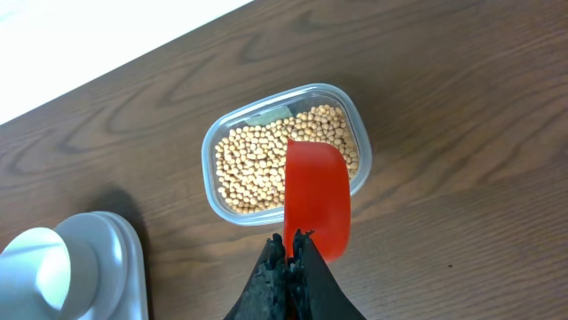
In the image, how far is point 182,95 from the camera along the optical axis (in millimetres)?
422

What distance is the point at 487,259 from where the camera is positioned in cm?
26.0

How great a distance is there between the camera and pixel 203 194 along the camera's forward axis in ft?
1.199

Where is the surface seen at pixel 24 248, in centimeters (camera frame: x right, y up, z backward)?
(-29.8, -10.4, -33.1)

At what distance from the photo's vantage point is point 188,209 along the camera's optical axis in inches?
14.38

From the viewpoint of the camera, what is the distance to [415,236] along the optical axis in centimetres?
28.2

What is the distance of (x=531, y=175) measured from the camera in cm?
26.8

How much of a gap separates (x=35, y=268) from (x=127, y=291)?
12.5cm

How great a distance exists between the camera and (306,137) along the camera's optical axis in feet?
0.971

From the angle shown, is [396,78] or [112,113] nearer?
[396,78]

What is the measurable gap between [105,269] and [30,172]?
0.276m

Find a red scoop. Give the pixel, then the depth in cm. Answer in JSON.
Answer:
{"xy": [317, 196], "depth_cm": 11.3}

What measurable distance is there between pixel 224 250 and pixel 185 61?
28.5 centimetres

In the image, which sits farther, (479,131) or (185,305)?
(185,305)

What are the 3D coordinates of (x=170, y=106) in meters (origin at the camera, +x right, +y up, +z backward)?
(-0.162, 0.077, -0.422)

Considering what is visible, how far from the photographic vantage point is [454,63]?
1.041 feet

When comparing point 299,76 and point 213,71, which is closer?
point 299,76

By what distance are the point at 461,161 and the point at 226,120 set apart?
24.2 cm
